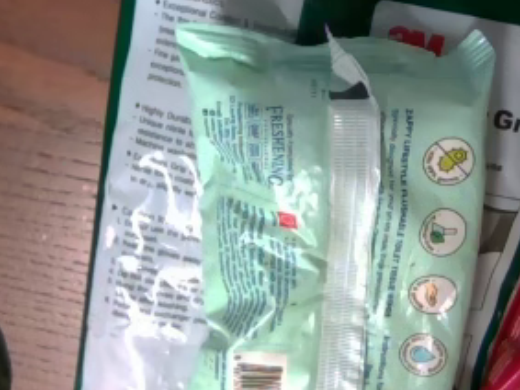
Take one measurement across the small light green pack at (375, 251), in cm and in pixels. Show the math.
True span ≈ 7.4 cm
Endpoints: (204, 246), (476, 254)
Span in pixels = √((476 − 204)² + (254 − 246)²) = 272 px
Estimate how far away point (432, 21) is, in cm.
16.5
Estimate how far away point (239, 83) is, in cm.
15.2
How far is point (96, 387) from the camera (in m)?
0.20
